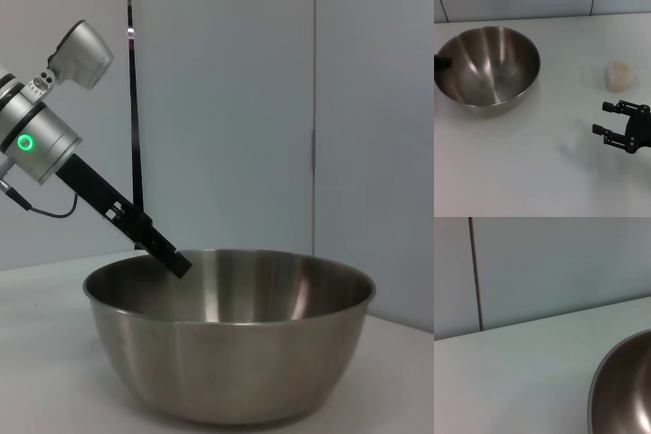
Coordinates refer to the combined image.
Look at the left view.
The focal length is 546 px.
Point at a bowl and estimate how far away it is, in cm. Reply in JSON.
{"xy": [226, 354], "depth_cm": 34.7}
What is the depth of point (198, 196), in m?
0.84
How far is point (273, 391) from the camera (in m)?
0.36
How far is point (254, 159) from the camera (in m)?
0.72
